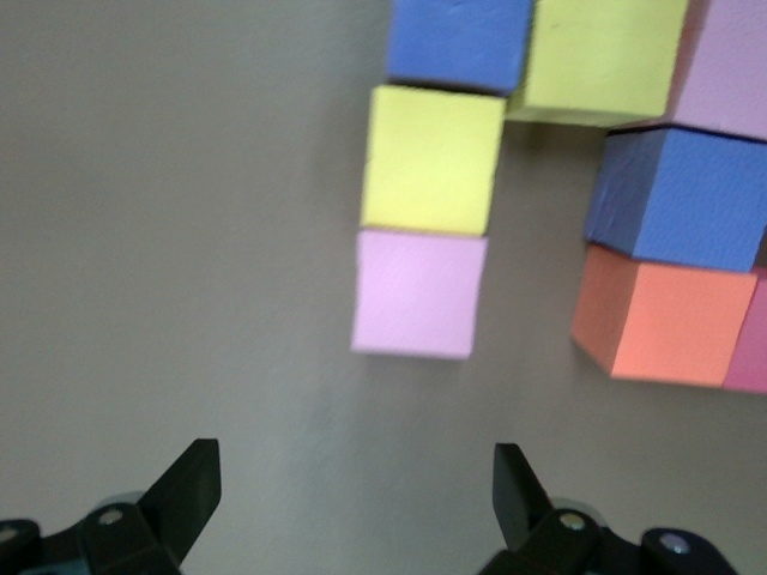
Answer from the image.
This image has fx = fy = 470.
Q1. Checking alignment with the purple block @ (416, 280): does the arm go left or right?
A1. Right, no doubt.

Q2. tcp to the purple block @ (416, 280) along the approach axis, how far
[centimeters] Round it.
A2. Approximately 6 centimeters.

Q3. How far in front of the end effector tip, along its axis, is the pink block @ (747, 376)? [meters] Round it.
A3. Something like 0.07 meters.

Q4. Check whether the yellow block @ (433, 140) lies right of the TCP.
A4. Yes.

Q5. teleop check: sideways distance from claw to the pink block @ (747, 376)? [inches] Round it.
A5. That's 8 inches to the right.

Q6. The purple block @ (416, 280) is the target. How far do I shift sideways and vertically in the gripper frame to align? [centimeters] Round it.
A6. The alignment correction needed for the purple block @ (416, 280) in the gripper frame is 2 centimeters to the right and 6 centimeters up.

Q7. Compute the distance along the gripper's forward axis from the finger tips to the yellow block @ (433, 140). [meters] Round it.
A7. About 0.06 meters along the axis.

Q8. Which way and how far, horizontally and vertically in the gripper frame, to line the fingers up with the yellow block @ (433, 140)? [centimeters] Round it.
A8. You'd move 3 centimeters to the right and 13 centimeters up.

